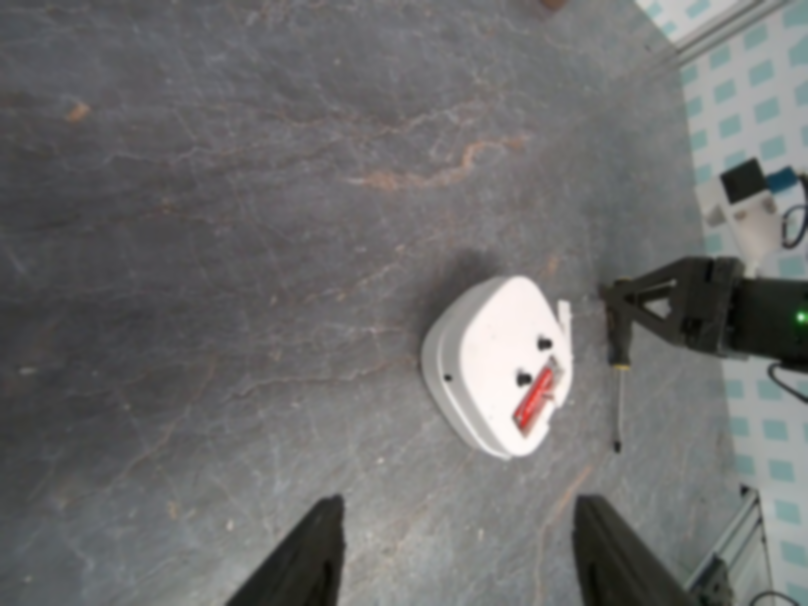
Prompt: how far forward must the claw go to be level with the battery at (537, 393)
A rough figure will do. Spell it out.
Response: Twelve centimetres

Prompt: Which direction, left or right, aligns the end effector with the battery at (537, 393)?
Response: Right

